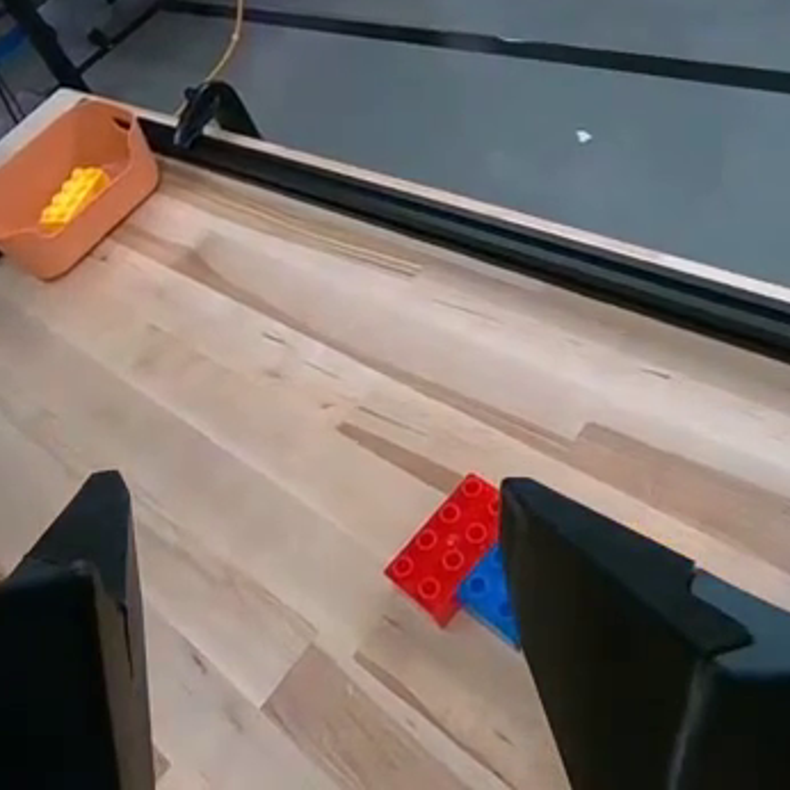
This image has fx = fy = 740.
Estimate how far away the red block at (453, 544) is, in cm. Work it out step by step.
Physical size ~ 2.9 cm
Endpoints: (427, 521), (475, 563)
Size in pixels = sqrt((475 - 427)**2 + (563 - 521)**2) = 64 px
Distance from the camera = focal length * physical size / size in pixels = 740 * 2.9 / 64 = 33.5 cm
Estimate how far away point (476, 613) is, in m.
0.320
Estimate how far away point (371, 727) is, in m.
0.319
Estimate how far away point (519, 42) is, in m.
2.125
